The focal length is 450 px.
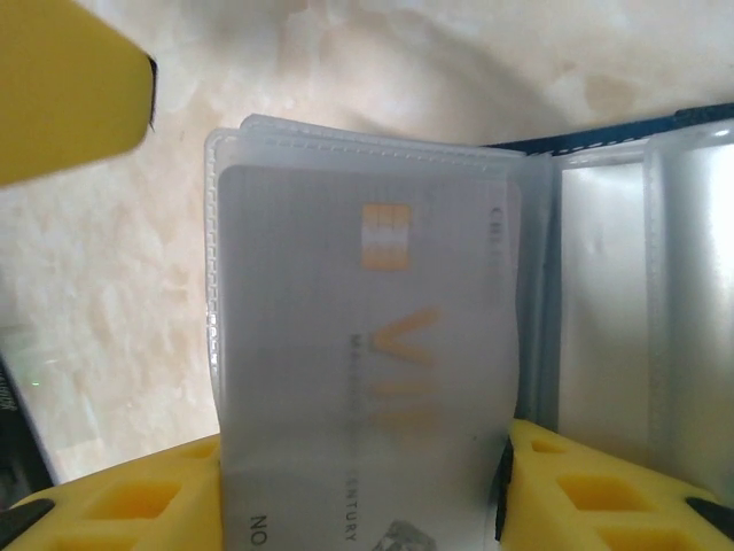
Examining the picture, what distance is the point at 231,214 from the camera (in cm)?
6.6

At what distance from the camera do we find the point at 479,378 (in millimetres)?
81

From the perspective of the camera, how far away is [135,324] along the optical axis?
0.191 metres

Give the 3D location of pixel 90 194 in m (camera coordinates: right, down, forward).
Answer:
(-0.132, -0.041, 0.212)

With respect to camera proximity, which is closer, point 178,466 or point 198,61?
point 178,466

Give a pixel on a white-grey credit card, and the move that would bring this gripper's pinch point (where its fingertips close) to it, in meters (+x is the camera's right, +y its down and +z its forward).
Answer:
(367, 288), offset (-0.001, -0.034, -0.020)

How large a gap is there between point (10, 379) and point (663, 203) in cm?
34.9

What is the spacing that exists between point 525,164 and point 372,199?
0.037 metres

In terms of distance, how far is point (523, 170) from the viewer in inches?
3.55

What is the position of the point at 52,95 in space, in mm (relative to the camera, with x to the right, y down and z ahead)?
(-39, -23, 55)

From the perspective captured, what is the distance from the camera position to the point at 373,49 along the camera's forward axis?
4.69 inches

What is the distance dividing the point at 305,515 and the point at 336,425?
1.6cm

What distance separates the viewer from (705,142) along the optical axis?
0.246 ft

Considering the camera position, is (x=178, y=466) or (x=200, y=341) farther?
(x=200, y=341)

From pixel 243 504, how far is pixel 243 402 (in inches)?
0.67

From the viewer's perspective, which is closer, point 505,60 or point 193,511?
point 193,511

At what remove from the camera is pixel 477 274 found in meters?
0.079

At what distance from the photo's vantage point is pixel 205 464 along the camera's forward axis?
0.073m

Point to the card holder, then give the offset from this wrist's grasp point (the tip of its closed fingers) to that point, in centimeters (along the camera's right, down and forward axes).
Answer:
(608,288), offset (4.5, -3.4, -0.9)
